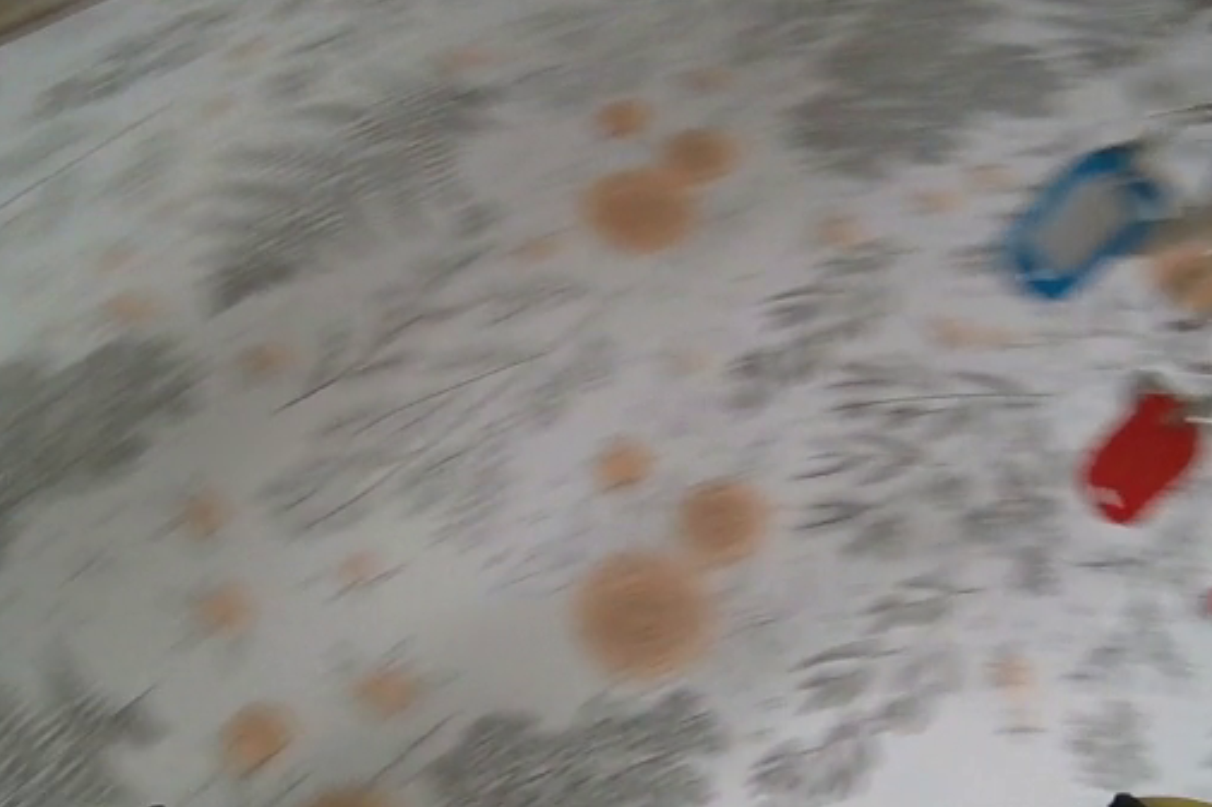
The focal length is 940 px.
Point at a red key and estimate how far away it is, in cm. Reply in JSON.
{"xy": [1141, 455], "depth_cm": 31.9}
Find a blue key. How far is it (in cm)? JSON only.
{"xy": [1083, 219], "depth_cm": 37.6}
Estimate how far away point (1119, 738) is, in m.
0.27
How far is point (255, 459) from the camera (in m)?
0.31
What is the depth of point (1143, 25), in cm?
44.4
